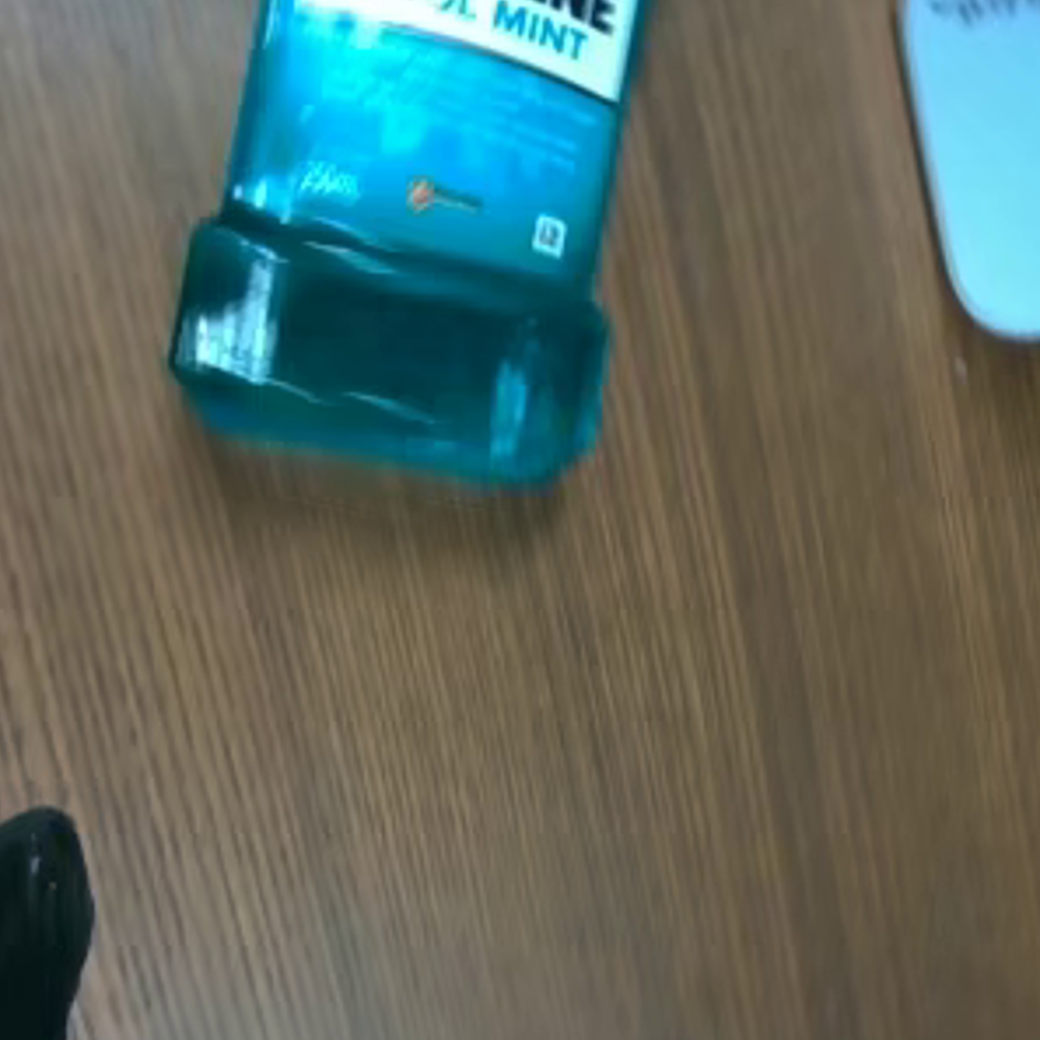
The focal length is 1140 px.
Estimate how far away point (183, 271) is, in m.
0.21
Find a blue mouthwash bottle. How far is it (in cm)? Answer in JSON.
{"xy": [386, 327], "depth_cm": 19.7}
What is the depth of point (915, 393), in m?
0.27
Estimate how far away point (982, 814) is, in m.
0.28
